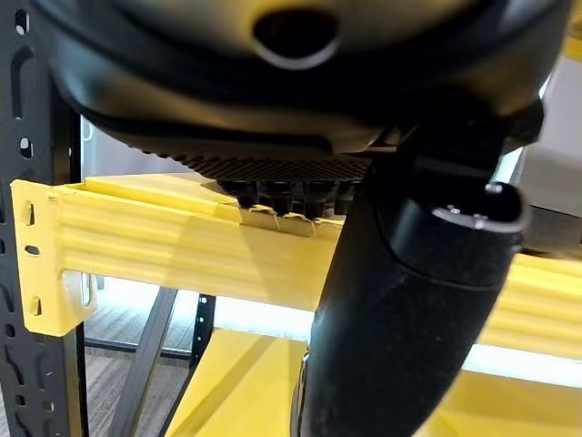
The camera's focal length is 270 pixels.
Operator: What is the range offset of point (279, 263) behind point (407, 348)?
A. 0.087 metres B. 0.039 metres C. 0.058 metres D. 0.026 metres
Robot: A
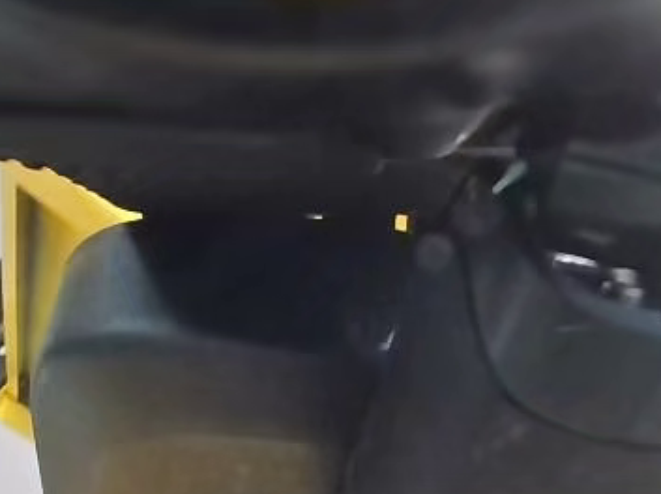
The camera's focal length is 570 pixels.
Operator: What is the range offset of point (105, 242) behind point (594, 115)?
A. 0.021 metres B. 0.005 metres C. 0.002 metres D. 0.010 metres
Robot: A
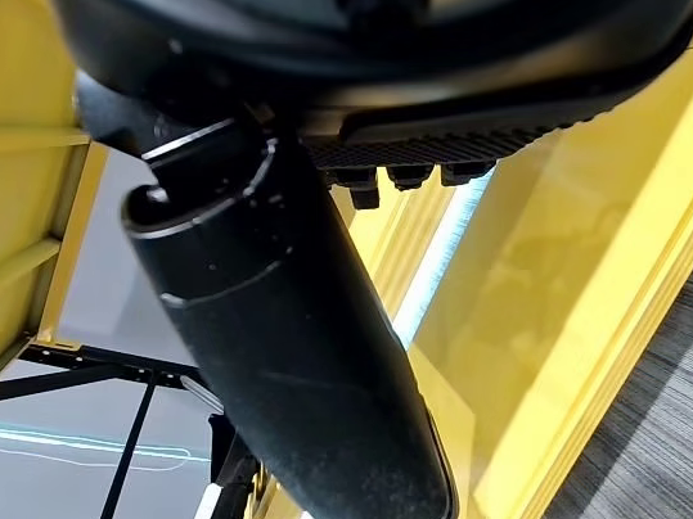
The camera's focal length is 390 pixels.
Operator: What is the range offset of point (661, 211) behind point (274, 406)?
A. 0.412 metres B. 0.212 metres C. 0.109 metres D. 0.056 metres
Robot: A
